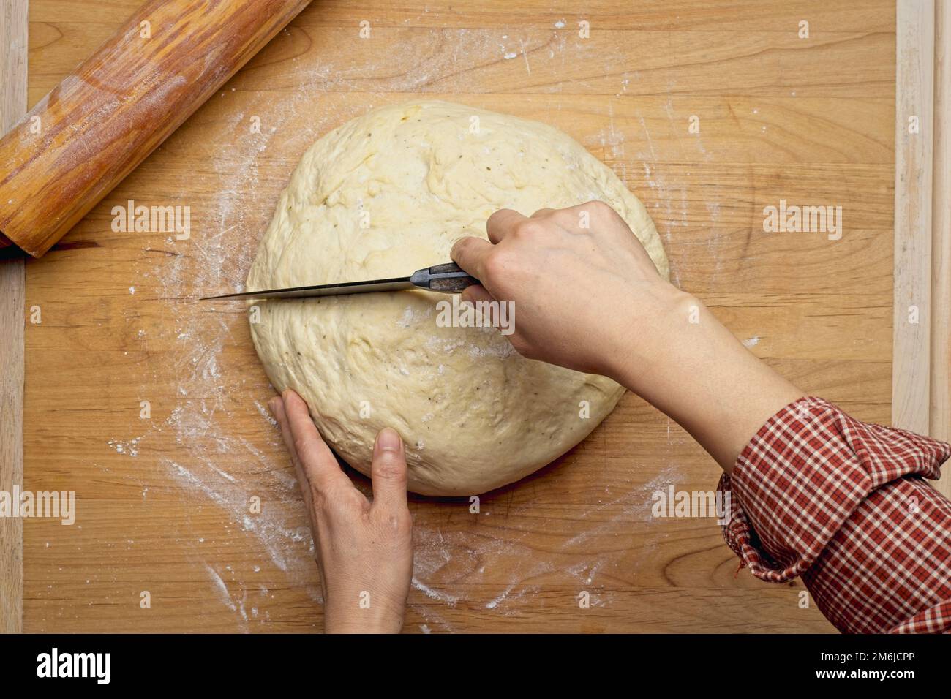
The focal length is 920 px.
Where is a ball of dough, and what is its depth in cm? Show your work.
Pixel: (399, 335)
Endpoints: (407, 104), (444, 495)
Apparent span = sqrt((444 - 407)^2 + (495 - 104)^2) = 393 px
Real span ≈ 28.8 cm
Depth = focal length * real span / apparent span = 920 * 28.8 / 393 = 67.4 cm
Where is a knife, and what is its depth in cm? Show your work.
Pixel: (415, 280)
Endpoints: (202, 299), (478, 280)
Apparent span = sqrt((478 - 202)^2 + (299 - 280)^2) = 277 px
Real span ≈ 18.1 cm
Depth = focal length * real span / apparent span = 920 * 18.1 / 277 = 60.1 cm
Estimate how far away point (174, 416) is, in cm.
75.0
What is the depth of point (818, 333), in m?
0.761
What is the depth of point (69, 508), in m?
0.742
